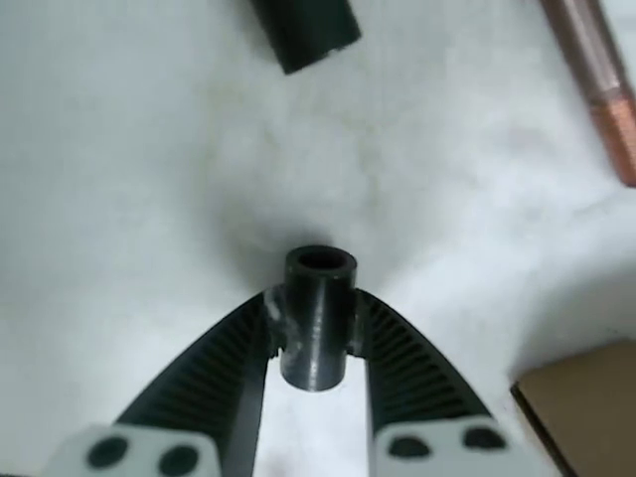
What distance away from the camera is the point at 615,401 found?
0.136 m

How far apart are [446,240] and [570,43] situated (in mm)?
62

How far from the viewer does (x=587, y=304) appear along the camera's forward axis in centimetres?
15.1

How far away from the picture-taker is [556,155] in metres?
0.133

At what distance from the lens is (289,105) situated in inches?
4.86

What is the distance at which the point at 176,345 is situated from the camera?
0.498ft

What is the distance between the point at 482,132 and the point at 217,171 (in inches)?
3.03

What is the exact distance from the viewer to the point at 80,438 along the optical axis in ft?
0.242

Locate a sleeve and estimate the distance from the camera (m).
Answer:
(318, 337), 0.118 m

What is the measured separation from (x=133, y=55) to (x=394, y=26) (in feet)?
0.222

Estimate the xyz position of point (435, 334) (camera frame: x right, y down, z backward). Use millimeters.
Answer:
(37, 33, -154)

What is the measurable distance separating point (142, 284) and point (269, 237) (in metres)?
0.044

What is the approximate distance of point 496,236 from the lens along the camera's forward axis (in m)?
0.141

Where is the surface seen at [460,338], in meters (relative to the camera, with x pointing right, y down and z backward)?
(0.046, 0.034, -0.155)

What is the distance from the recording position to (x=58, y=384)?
0.155m
